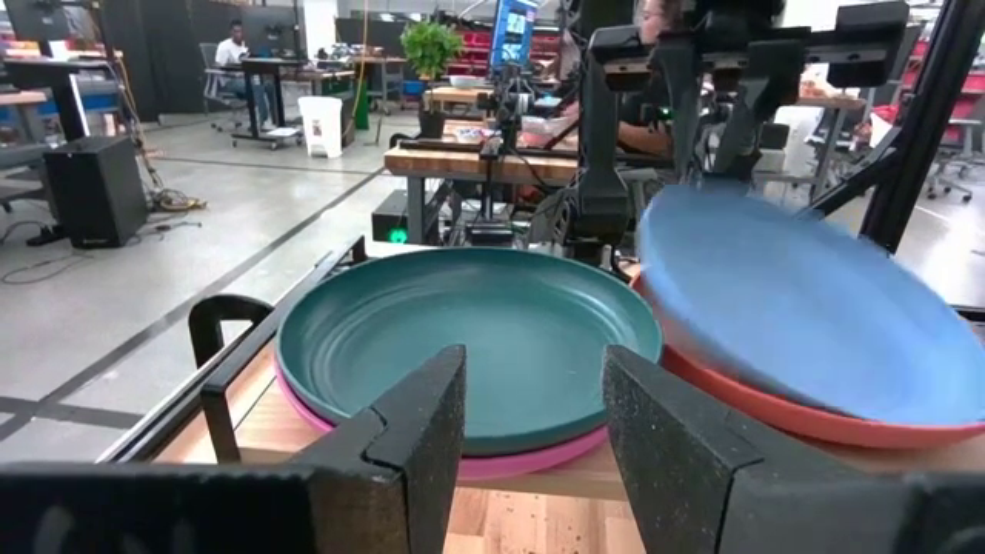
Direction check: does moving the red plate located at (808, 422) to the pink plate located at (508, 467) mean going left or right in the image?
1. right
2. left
2
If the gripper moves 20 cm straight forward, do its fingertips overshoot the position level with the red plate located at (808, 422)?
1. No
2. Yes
2
